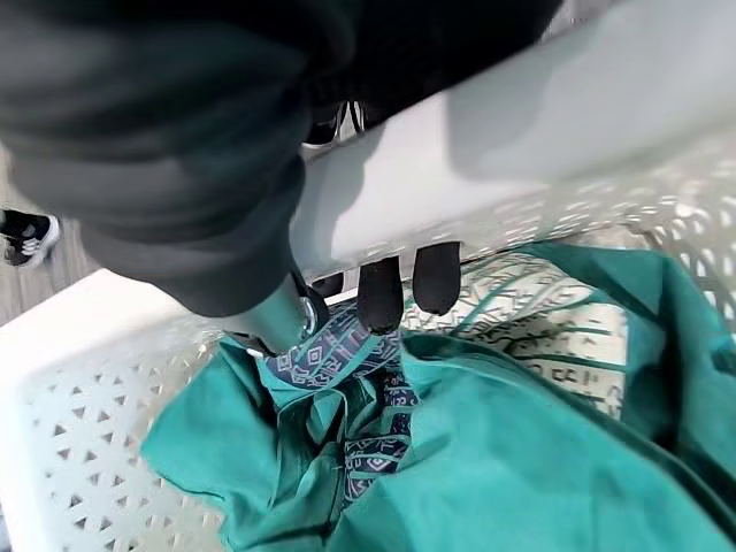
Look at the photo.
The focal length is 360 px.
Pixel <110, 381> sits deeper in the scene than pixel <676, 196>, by 7.0 centimetres.
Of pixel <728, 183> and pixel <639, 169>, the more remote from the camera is pixel <728, 183>.
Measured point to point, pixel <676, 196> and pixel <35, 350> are 19.9 centimetres apart.
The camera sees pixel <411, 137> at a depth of 6.7 centimetres.
